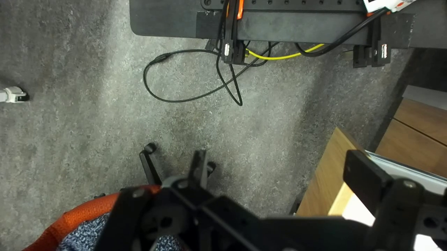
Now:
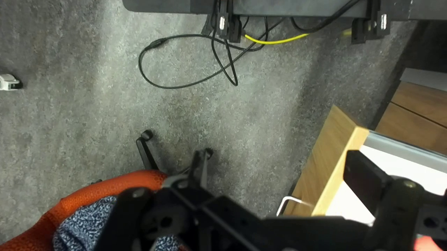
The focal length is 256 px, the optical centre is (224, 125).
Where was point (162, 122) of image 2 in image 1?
[165, 135]
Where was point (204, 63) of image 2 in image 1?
[208, 77]
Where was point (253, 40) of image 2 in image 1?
[256, 56]
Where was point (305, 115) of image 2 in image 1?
[308, 129]
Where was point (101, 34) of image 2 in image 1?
[107, 49]
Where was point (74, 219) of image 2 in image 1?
[77, 235]
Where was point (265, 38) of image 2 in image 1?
[268, 54]
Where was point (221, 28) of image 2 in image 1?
[226, 54]
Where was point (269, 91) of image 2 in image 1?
[272, 106]
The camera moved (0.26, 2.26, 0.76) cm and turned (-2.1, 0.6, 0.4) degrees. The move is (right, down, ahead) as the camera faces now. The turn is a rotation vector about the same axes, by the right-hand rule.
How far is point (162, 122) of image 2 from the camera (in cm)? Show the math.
Same point in image 1: (165, 135)
Lens distortion: small
Corrected for the turn = (165, 135) rotated by (2.1, -0.6, -0.4) degrees = (162, 126)
Parallax in y = 126 - 122 = 4 px, too small to triangulate
Estimated depth ~ 138.8 cm
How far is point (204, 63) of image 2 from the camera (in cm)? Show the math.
Same point in image 1: (208, 77)
Lens distortion: small
Corrected for the turn = (208, 77) rotated by (2.1, -0.6, -0.4) degrees = (205, 67)
Parallax in y = 67 - 63 = 4 px, too small to triangulate
Estimated depth ~ 125.2 cm
